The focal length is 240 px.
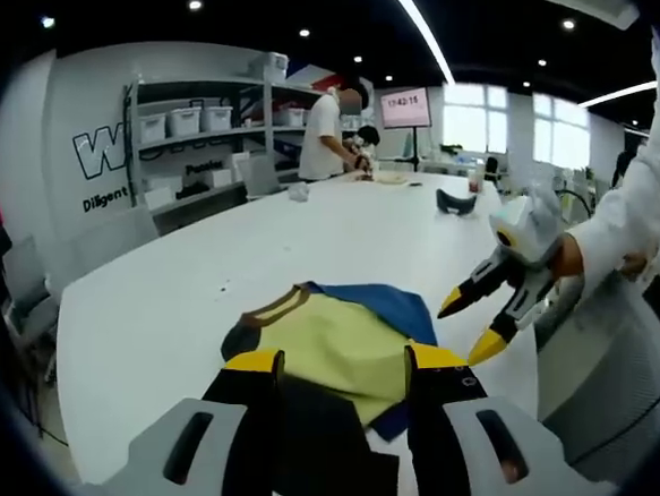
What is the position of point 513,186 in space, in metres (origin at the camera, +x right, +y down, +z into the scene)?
(4.131, -1.380, 4.129)

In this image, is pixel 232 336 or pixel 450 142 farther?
pixel 450 142

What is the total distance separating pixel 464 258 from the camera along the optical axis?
522 mm

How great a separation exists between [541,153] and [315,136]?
525.8 cm

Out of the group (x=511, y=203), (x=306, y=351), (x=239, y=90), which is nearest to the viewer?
(x=511, y=203)

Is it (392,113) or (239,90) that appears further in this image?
(239,90)

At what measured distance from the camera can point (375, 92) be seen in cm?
496.6

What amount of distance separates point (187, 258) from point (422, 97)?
201.0cm

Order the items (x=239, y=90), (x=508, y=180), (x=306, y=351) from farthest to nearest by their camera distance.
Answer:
(x=508, y=180)
(x=239, y=90)
(x=306, y=351)

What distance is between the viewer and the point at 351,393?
22.8cm

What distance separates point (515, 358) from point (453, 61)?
522.2cm

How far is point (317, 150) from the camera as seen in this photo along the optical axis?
166.4 centimetres

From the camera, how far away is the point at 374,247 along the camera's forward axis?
62.1 centimetres

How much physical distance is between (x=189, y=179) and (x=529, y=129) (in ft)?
20.96

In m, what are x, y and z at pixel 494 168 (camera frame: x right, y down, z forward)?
(3.036, -1.479, 3.518)

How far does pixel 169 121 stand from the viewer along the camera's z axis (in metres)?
1.57

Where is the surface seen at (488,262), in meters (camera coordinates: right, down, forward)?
(0.198, 0.019, 0.254)

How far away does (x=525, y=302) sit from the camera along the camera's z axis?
0.18 metres

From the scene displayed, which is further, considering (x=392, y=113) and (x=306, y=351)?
(x=392, y=113)

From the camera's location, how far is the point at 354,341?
11.16 inches

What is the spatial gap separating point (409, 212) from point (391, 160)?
1.43m

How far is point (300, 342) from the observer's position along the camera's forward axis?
319mm

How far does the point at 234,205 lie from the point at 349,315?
112.92 inches
